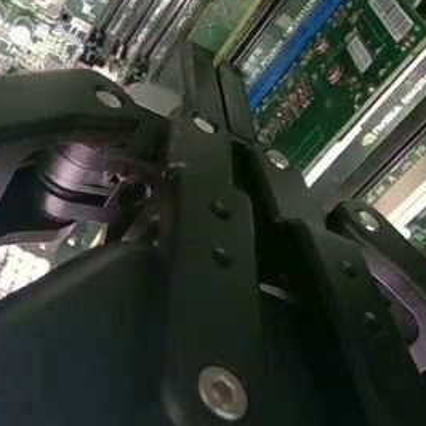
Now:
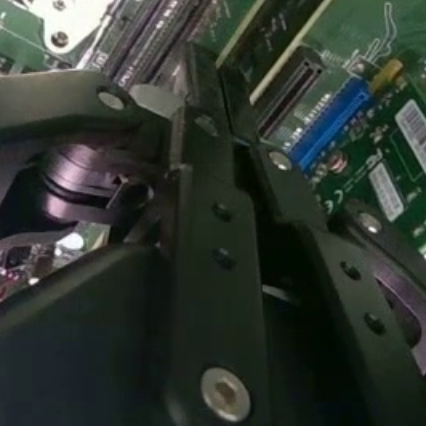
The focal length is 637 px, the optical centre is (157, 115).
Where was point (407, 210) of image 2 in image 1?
[375, 60]
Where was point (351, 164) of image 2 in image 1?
[332, 44]
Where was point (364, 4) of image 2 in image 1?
out of view
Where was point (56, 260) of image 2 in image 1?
hidden
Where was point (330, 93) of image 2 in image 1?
out of view
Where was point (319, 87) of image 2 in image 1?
out of view
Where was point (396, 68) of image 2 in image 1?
out of view
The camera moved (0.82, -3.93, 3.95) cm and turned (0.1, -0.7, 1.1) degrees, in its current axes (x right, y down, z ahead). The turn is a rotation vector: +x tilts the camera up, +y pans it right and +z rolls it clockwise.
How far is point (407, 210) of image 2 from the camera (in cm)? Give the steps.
In image 1: (375, 60)
Lens distortion: small
With the camera's turn undone = (375, 60) rotated by (-0.1, 0.7, -1.1) degrees = (383, 57)
Shift in y = 57 - 210 = -153 px
Pixels from centre = 57 - 115 = -58 px
Depth = (focal length * move down - pixels from centre * move ahead) / shift = (637 * (-3.93) - (-58) * 3.95) / (-153) = (-2503.41 - (-229.1)) / (-153) = -2274.31 / (-153) = 14.9 cm
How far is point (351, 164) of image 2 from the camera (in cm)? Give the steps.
In image 1: (332, 44)
Lens distortion: small
With the camera's turn undone = (332, 44) rotated by (-0.1, 0.7, -1.1) degrees = (339, 41)
Shift in y = 41 - 164 = -123 px
Pixels from centre = 41 - 115 = -74 px
Depth = (focal length * move down - pixels from centre * move ahead) / shift = (637 * (-3.93) - (-74) * 3.95) / (-123) = (-2503.41 - (-292.3)) / (-123) = -2211.11 / (-123) = 18.0 cm
